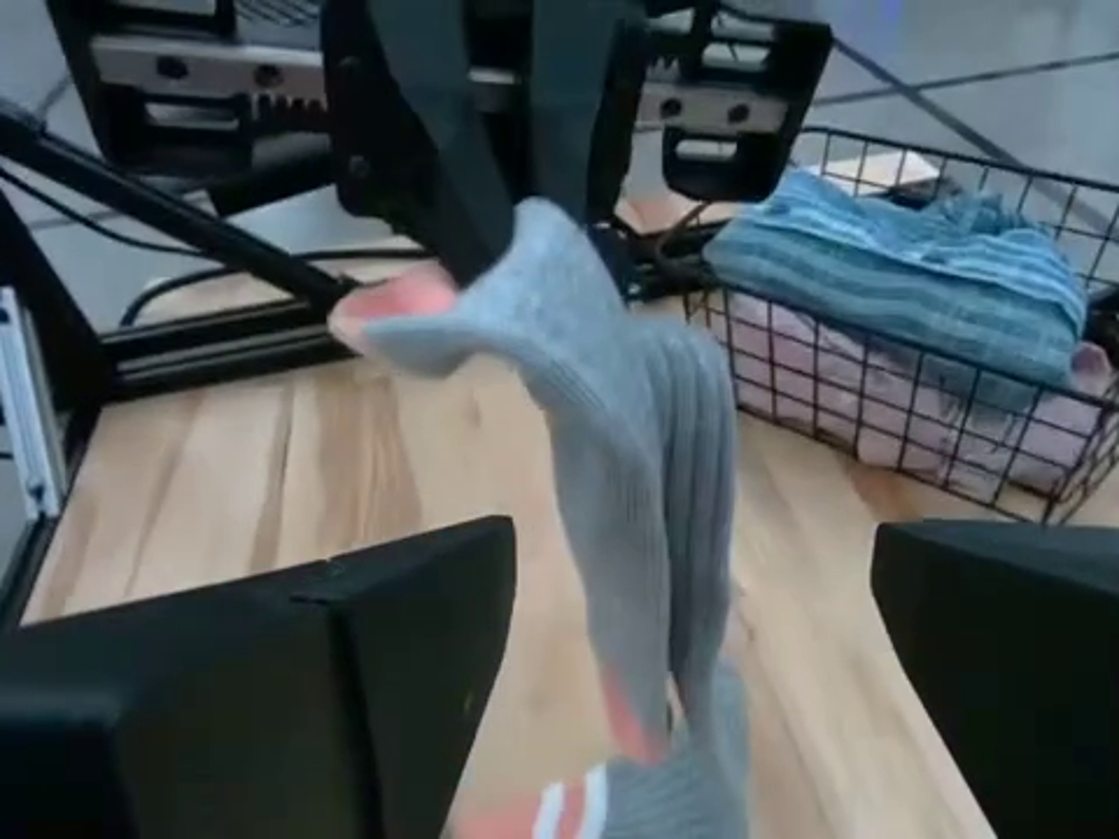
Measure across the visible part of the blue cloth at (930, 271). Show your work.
True size: about 20.1 cm
Opposite edges: (723, 228), (1084, 303)
Size in pixels = sqrt((1084 - 723)^2 + (303 - 228)^2) = 369 px
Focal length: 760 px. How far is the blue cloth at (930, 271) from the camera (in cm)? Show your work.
Depth = focal length * true size / size in pixels = 760 * 20.1 / 369 = 41.4 cm
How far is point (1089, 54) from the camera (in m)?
3.272
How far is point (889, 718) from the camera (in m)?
0.361
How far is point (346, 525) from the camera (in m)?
0.470
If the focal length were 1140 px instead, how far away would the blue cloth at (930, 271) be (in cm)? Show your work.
Depth = focal length * true size / size in pixels = 1140 * 20.1 / 369 = 62.1 cm
